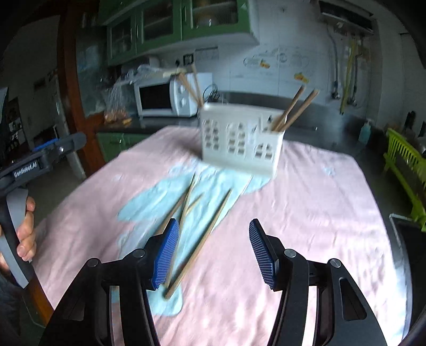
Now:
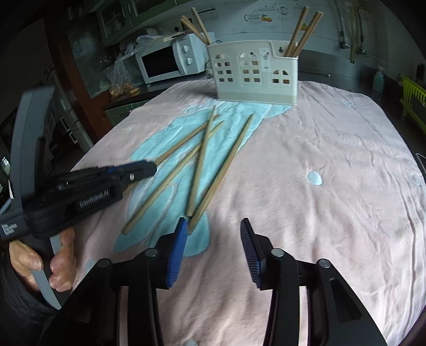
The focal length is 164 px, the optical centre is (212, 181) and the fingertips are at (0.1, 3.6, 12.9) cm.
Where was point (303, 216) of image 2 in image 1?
[254, 297]
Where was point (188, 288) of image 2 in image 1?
[165, 337]
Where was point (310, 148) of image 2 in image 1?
[275, 233]
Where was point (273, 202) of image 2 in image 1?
[233, 284]
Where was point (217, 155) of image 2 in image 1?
[193, 234]
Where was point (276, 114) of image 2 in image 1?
[253, 190]
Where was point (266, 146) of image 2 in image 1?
[237, 228]
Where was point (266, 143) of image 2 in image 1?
[238, 225]
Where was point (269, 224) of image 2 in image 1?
[226, 301]
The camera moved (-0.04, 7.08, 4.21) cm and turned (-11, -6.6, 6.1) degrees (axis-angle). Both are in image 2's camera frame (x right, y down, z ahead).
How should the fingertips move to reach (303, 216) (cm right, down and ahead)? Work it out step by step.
Match in image 1: (254, 297)
Lens distortion: too large to triangulate
Depth by eye ≈ 13.9 cm
Right of the camera ≈ 8.8 cm
Down from the camera ≈ 3.4 cm
From the fingertips = (right, down, depth) - fingertips = (8.8, 3.4, 13.9) - (0.1, 3.6, 12.9) = (8.7, -0.2, 1.0) cm
Would closing now pinch that exact spot? no
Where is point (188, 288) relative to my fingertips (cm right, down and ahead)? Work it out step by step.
Match in image 1: (165, 337)
Lens distortion: too large to triangulate
Depth by eye ≈ 11.7 cm
Right of the camera ≈ -2.0 cm
Down from the camera ≈ 9.1 cm
From the fingertips = (right, down, depth) - fingertips = (-2.0, 9.1, 11.7) - (0.1, 3.6, 12.9) = (-2.1, 5.5, -1.2) cm
Would closing now pinch that exact spot? no
